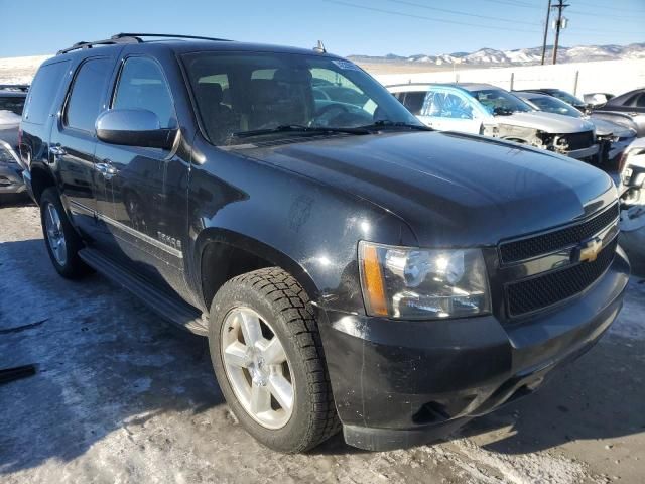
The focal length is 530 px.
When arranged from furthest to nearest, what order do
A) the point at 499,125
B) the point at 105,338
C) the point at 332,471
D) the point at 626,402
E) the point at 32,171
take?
the point at 499,125, the point at 32,171, the point at 105,338, the point at 626,402, the point at 332,471

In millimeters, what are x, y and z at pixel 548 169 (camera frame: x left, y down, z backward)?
(-1062, -338, -2500)

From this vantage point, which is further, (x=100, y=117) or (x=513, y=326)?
(x=100, y=117)

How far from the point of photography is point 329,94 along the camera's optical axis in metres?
3.44

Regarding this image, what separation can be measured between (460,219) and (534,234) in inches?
13.4

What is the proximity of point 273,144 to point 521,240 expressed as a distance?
4.26 ft

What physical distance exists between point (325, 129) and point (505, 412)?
1816mm

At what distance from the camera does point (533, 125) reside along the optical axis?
29.8ft

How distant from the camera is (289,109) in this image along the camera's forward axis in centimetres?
312

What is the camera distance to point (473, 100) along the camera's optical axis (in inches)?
373

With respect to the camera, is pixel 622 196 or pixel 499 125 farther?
pixel 499 125

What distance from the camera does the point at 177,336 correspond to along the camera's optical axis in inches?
144

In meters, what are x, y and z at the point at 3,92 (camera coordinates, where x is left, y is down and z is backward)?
(5.08, -2.38, -8.48)

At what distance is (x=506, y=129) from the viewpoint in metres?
9.09

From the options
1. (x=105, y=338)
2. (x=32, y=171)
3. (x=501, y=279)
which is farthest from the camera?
(x=32, y=171)

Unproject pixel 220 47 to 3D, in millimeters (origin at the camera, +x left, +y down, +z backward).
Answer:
(628, -1192, -3271)

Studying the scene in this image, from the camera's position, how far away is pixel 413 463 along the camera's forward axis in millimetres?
2418

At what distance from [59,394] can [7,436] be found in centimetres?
36

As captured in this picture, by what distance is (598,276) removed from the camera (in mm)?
2525

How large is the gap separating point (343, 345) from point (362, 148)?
1075 mm

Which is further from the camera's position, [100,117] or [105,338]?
[105,338]

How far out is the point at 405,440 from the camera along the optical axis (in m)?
1.99

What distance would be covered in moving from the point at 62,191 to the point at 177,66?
76.5 inches
